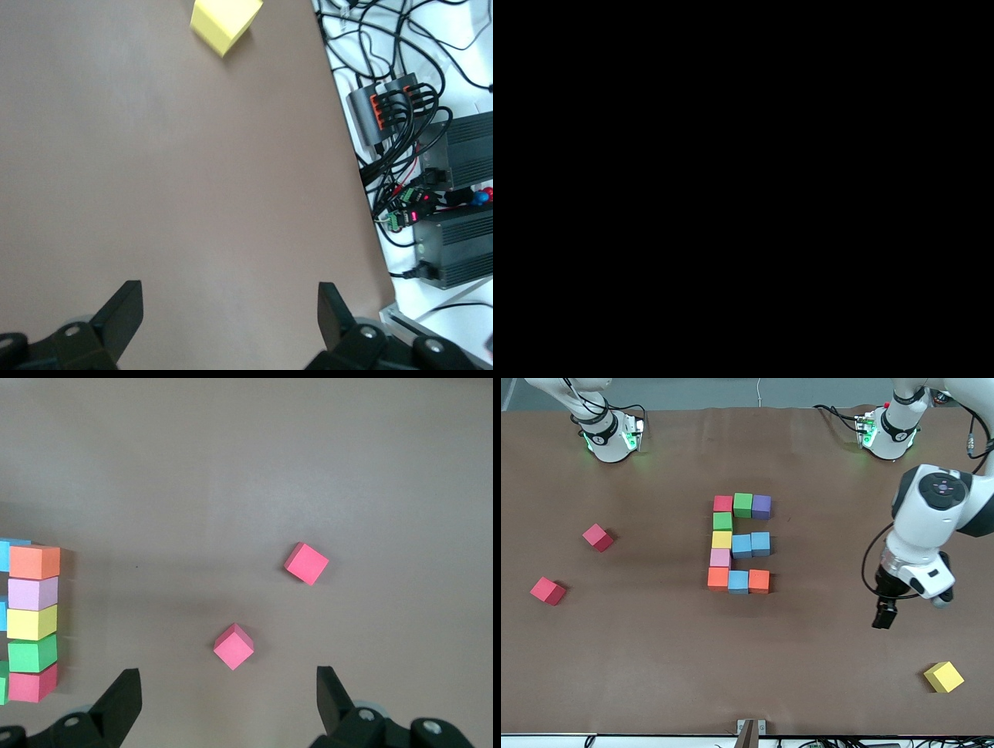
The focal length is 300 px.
up-down alignment to the yellow block seen at [226, 23], tool frame = Up 247 mm
the yellow block seen at [226, 23] forward separation from the gripper tips along the approach axis = 225 mm
the yellow block seen at [226, 23] horizontal offset from tool tip = Left 18 mm
